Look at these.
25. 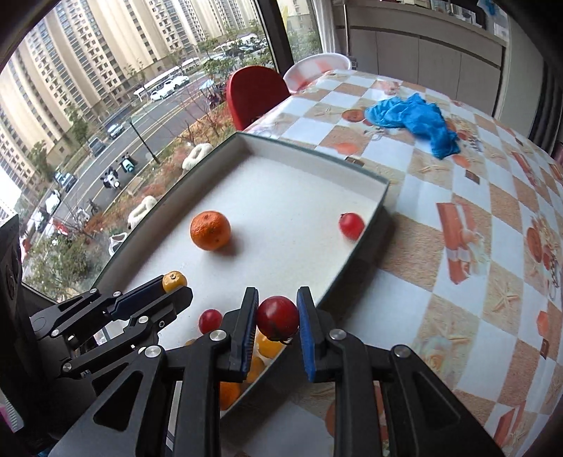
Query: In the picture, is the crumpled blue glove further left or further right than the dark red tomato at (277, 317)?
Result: Right.
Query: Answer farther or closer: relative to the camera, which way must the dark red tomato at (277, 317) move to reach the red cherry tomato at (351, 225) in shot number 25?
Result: Farther.
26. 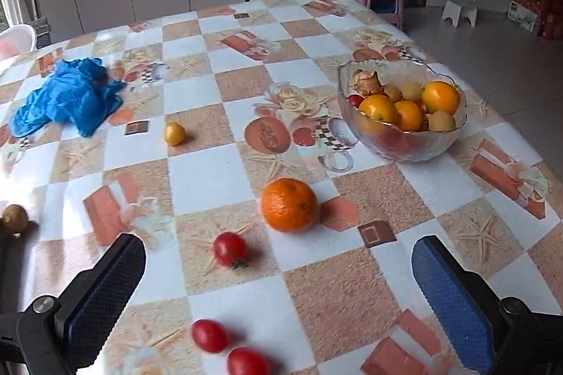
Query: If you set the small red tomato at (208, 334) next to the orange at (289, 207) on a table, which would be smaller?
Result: The small red tomato.
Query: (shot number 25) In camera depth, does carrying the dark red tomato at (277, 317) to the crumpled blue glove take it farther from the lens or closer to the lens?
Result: Farther.
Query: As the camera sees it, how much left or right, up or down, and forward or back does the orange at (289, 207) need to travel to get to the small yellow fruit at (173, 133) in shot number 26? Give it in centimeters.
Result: 10.1 centimeters left; 5.1 centimeters up; 7.7 centimeters forward.
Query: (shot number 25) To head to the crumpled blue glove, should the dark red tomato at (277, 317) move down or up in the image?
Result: Up.
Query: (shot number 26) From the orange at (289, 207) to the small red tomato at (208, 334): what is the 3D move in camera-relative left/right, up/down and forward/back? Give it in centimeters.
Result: 4.5 centimeters left; 6.4 centimeters down; 5.2 centimeters back.
